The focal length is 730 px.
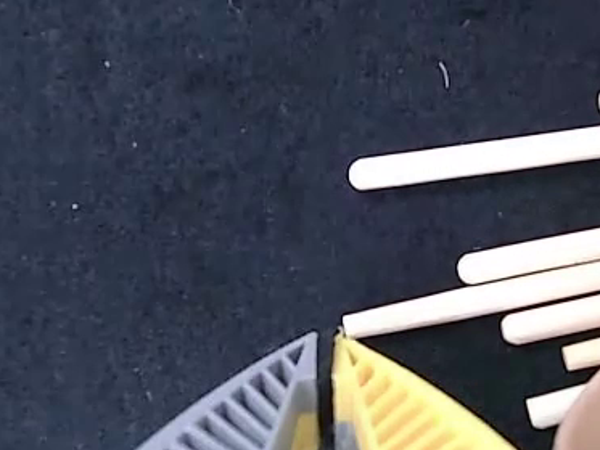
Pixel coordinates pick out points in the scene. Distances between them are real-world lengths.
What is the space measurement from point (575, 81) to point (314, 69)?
4.9 centimetres

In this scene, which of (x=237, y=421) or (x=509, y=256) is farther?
(x=509, y=256)

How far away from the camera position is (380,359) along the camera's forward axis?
4.56 inches

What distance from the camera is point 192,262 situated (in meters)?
0.138

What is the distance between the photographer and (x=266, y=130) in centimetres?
13.9

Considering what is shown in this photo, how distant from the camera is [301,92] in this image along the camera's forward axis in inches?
5.47

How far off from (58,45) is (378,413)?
3.70 inches

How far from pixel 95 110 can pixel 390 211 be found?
5.9cm

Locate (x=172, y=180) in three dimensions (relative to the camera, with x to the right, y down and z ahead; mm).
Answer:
(-24, -8, 140)

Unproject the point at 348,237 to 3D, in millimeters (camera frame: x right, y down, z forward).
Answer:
(9, 2, 134)

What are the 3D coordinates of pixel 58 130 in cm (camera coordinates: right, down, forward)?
(-4.5, -1.8, 14.4)

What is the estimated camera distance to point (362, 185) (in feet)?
0.436

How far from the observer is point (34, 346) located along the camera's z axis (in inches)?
5.49

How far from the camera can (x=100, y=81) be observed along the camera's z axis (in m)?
0.145

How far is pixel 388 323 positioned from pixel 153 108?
0.060m

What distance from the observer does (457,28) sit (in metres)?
0.137

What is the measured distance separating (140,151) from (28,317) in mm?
37

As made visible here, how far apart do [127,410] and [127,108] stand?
2.22 inches

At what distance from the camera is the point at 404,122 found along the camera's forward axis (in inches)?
5.34

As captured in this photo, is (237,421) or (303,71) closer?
(237,421)
